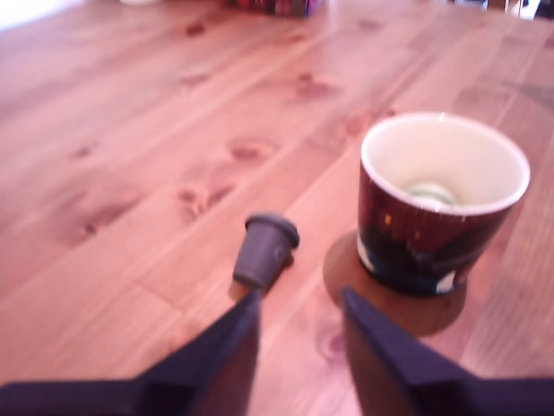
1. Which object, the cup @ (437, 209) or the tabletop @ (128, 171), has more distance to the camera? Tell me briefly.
Looks like the tabletop.
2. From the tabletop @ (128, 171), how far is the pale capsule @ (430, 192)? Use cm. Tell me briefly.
Somewhere around 22.9 centimetres.
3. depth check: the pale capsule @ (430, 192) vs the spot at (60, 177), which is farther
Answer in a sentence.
My answer is the spot at (60, 177).
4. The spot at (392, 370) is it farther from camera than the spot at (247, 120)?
no
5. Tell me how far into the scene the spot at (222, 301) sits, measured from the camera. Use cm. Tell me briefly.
23.8 centimetres, roughly.
